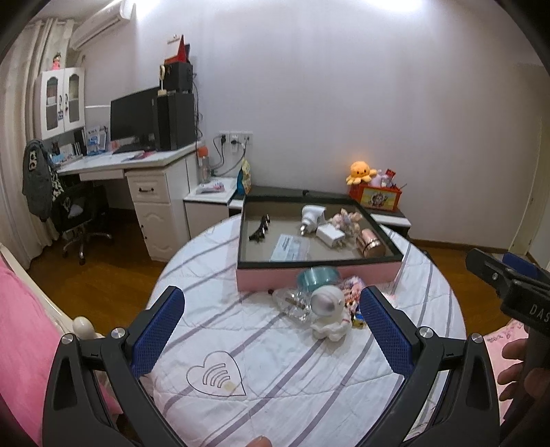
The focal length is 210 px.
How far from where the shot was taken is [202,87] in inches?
47.92

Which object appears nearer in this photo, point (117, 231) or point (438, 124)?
point (438, 124)

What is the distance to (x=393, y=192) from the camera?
1.231m

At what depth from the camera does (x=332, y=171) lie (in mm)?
1439

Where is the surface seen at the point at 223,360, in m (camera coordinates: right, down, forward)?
(-0.056, 0.161, 0.213)

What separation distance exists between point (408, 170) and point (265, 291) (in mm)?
1574

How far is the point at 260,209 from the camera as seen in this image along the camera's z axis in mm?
500

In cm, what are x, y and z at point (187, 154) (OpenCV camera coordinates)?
(-53.5, -46.6, 124.4)

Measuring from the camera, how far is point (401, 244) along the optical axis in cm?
43.4

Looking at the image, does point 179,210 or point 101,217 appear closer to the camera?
point 179,210

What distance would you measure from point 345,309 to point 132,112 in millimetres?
1761

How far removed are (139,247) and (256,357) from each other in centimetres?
162.0

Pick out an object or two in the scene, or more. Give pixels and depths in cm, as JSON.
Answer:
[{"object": "white charger", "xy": [330, 236], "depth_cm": 41.4}, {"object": "rose-gold box", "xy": [370, 242], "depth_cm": 37.1}, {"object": "black hair clip", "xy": [262, 226], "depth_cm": 45.3}, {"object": "teal tape roll", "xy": [317, 276], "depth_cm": 28.8}, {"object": "white desk", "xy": [137, 165], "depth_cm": 99.2}, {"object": "round striped table", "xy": [275, 360], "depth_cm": 21.8}]

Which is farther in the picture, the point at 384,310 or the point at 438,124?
the point at 438,124

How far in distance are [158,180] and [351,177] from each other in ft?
3.935

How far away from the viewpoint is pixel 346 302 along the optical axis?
10.77 inches

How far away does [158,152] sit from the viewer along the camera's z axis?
1.142 m

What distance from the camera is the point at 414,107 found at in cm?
109.2
